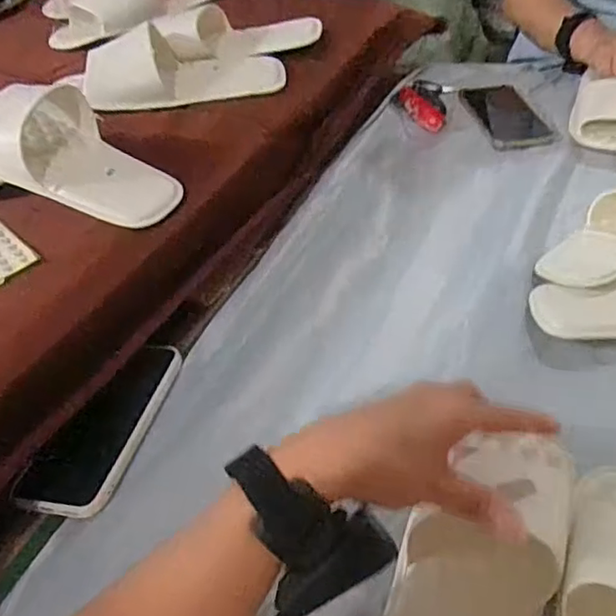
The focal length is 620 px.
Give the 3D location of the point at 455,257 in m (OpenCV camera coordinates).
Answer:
(0.151, -0.052, 0.630)

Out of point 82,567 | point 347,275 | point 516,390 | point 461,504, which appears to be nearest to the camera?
point 461,504

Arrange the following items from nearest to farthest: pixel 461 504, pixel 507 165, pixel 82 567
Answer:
pixel 461 504, pixel 82 567, pixel 507 165

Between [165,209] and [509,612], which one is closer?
[509,612]

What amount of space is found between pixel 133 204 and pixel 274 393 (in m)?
0.205

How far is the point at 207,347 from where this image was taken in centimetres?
56.2

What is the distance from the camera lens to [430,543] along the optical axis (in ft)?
1.319

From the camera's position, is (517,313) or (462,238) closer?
(517,313)

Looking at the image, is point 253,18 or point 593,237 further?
point 253,18

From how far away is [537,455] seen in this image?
1.465 ft

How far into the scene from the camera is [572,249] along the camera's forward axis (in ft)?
1.968

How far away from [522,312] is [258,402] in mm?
251

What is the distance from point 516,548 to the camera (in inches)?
15.59

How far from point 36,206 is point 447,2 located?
1.937m

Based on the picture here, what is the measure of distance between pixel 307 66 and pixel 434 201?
0.746 feet

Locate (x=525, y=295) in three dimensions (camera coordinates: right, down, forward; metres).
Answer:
(0.202, -0.011, 0.572)

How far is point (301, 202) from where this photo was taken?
0.715 m

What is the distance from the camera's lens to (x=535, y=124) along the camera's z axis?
786mm

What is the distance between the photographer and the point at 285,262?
638mm

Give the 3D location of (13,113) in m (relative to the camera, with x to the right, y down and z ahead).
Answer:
(-0.251, -0.165, 0.525)

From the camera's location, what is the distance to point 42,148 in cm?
56.3

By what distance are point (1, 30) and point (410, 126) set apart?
1.964ft

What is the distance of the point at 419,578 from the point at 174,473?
197 mm
